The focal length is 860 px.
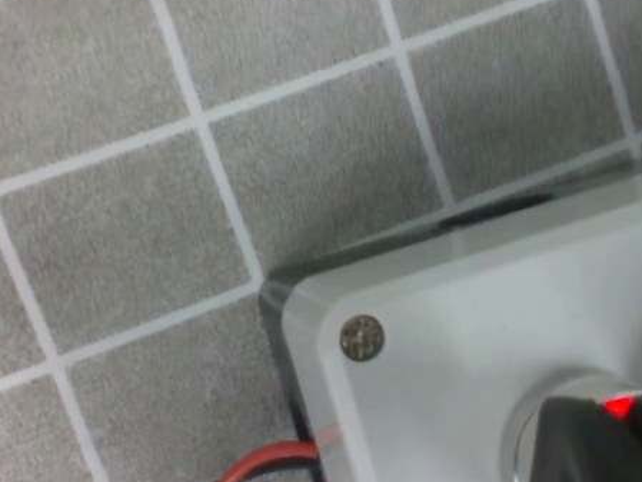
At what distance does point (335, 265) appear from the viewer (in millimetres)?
188

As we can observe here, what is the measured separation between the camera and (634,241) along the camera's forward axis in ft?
0.437

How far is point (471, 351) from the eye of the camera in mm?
127

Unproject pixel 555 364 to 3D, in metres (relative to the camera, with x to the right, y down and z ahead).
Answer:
(0.035, 0.018, 0.130)

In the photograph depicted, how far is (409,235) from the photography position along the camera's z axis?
19.4 cm

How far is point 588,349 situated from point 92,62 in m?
0.113

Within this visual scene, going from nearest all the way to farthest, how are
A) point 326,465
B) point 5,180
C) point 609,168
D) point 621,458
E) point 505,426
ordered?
1. point 621,458
2. point 505,426
3. point 326,465
4. point 5,180
5. point 609,168

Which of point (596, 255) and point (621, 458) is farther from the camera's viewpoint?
point (596, 255)

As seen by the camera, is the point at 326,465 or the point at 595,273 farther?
the point at 326,465

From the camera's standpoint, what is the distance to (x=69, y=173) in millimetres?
179

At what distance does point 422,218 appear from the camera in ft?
0.638

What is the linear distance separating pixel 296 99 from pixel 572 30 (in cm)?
6.4

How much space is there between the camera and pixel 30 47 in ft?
0.580

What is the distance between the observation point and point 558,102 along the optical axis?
20.0 centimetres

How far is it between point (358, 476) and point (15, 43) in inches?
4.41

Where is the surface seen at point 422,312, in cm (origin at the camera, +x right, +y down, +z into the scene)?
(1.5, 1.0, 12.6)

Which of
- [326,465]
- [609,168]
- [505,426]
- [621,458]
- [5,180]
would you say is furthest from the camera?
[609,168]

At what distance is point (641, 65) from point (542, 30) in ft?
0.081

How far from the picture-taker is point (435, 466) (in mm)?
127

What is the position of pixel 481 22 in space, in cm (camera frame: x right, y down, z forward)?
(3.5, -4.8, 19.6)

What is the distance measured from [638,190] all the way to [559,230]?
0.030 m

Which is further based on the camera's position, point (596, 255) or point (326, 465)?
point (326, 465)

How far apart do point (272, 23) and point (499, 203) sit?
6.4 cm
